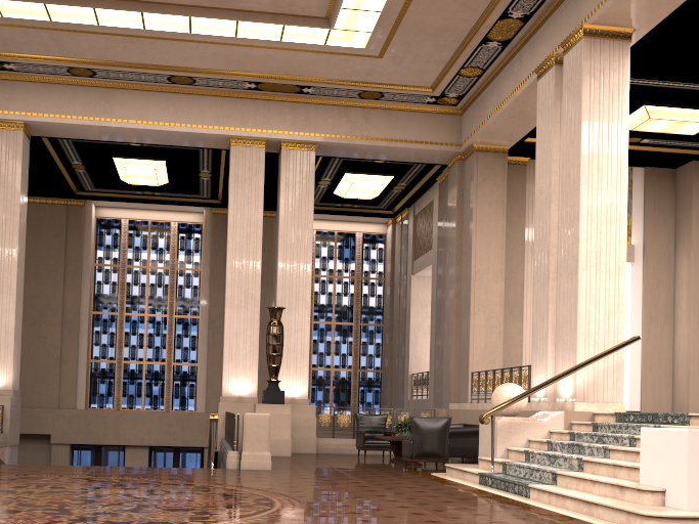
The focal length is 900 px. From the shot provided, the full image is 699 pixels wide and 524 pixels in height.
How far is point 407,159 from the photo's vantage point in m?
19.9

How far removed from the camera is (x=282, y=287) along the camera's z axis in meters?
18.4

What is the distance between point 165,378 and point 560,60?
14.9 meters

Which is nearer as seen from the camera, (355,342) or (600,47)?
(600,47)

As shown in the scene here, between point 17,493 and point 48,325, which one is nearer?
point 17,493

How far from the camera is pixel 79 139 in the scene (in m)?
19.1

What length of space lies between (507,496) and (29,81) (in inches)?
517

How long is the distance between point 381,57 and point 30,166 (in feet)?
30.3

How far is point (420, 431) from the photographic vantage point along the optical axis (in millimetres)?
13430

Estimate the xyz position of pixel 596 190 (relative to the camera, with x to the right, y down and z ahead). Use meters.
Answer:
(3.42, -0.97, 12.82)

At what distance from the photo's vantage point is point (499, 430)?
1205cm

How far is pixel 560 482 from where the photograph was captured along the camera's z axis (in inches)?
372

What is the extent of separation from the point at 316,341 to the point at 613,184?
46.1ft

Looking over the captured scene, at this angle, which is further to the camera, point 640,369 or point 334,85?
point 640,369

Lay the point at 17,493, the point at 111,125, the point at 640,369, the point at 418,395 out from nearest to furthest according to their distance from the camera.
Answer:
the point at 17,493, the point at 111,125, the point at 640,369, the point at 418,395

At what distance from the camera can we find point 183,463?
79.2 ft

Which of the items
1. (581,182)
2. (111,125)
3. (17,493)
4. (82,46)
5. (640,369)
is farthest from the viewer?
(640,369)

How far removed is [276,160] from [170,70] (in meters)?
3.47

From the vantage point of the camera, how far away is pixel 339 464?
1451 centimetres

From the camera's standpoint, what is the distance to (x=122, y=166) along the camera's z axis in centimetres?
2105

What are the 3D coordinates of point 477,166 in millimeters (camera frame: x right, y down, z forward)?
(2588, -1909, 18726)

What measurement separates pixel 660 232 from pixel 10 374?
13.9 m

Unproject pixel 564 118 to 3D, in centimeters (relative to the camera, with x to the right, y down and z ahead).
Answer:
(313, -207, 1358)
